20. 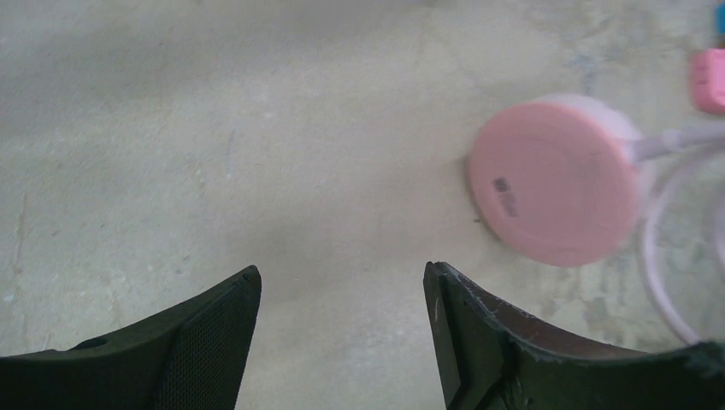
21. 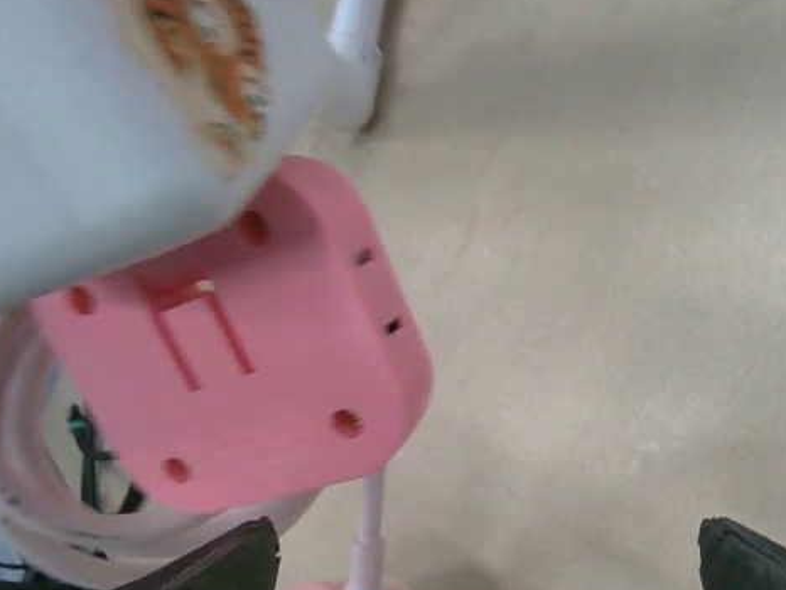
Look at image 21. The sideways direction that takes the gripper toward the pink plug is left.
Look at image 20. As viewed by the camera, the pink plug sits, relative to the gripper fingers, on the right.
